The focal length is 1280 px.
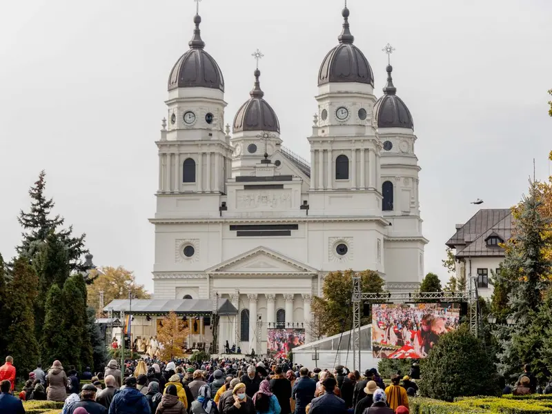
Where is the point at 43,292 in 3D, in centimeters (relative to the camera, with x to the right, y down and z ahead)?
(-975, 357, 5344)

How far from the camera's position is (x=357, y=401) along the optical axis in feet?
79.2

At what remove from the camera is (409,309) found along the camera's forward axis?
53.8 m

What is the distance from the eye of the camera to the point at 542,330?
3900 centimetres

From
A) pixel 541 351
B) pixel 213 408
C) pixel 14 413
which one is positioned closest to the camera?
pixel 14 413

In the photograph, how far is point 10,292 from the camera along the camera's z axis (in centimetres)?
4384

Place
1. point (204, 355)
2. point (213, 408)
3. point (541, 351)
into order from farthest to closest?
point (204, 355) > point (541, 351) > point (213, 408)

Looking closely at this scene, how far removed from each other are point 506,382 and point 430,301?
35.2m

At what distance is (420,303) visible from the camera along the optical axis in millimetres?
55125

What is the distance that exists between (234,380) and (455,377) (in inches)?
421

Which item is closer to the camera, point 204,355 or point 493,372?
point 493,372

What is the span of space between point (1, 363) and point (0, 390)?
78.9ft

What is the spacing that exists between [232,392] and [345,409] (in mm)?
2574

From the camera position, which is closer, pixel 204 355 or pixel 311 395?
pixel 311 395

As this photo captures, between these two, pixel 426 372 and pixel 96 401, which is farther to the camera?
pixel 426 372

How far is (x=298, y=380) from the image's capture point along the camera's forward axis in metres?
24.4

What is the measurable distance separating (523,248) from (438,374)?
460 inches

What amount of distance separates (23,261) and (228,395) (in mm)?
23823

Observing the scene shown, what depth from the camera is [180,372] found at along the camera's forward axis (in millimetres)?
27688

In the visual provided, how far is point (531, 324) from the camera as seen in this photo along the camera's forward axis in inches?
1565

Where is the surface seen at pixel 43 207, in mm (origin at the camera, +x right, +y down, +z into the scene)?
(-13913, 21, 76250)

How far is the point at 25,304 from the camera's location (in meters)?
43.9

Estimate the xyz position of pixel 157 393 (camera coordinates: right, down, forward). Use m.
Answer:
(-2.22, 3.50, 23.95)
